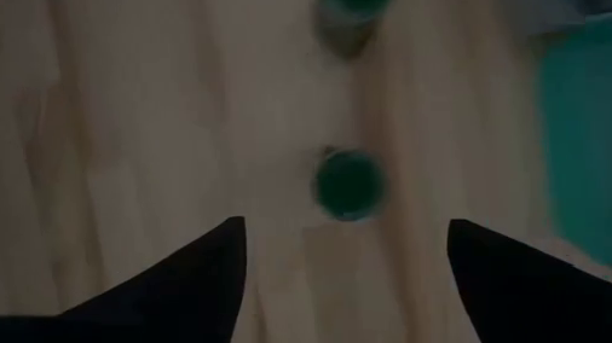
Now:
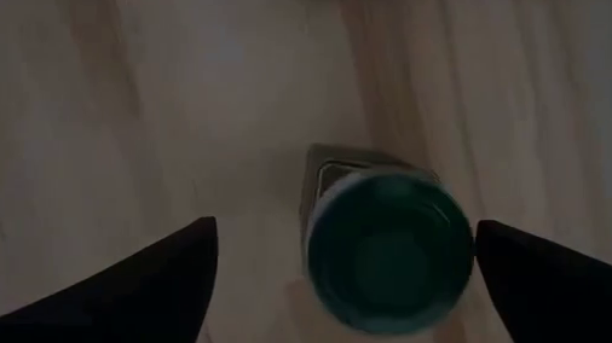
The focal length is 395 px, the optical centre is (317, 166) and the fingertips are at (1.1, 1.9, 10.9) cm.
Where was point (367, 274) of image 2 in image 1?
[340, 190]
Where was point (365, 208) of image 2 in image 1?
[341, 162]
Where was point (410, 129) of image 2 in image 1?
[383, 145]
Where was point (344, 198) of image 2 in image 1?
[333, 158]
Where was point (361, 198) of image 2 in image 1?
[340, 159]
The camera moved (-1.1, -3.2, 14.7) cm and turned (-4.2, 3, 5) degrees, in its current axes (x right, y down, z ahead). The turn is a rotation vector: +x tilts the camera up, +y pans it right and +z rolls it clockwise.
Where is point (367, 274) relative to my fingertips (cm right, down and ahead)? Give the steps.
Same point in image 1: (340, 190)
Lens distortion: small
Without the rotation = (340, 190) rotated by (4.2, -3, -5) degrees = (320, 160)
Disparity in y = 160 - 274 = -114 px
Pixels from centre = 160 - 166 = -6 px
Depth = (focal length * move down - pixels from centre * move ahead) / disparity = (395 * (-3.2) - (-6) * 14.7) / (-114) = (-1264 - (-88.2)) / (-114) = -1175.8 / (-114) = 10.3 cm
Right of the camera = (x - centre x) * depth / focal length = (367 - 317) * 10.3 / 395 = 1.3 cm
Down from the camera = (y - centre y) * depth / focal length = (274 - 166) * 10.3 / 395 = 2.8 cm
From the fingertips = (right, down, depth) - fingertips = (1.3, 2.8, 10.3) - (1.1, 1.9, 10.9) = (0.2, 0.9, -0.6) cm
Would the fingertips close on that exact spot? yes
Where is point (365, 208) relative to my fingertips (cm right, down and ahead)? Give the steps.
Same point in image 1: (341, 162)
Lens distortion: small
Without the rotation = (341, 162) rotated by (4.2, -3, -5) degrees = (319, 132)
Disparity in y = 132 - 208 = -76 px
Pixels from centre = 132 - 166 = -34 px
Depth = (focal length * move down - pixels from centre * move ahead) / disparity = (395 * (-3.2) - (-34) * 14.7) / (-76) = (-1264 - (-499.8)) / (-76) = -764.2 / (-76) = 10.1 cm
Right of the camera = (x - centre x) * depth / focal length = (365 - 317) * 10.1 / 395 = 1.2 cm
Down from the camera = (y - centre y) * depth / focal length = (208 - 166) * 10.1 / 395 = 1.1 cm
From the fingertips = (right, down, depth) - fingertips = (1.2, 1.1, 10.1) - (1.1, 1.9, 10.9) = (0.1, -0.8, -0.8) cm
Would the fingertips close on that exact spot? maybe
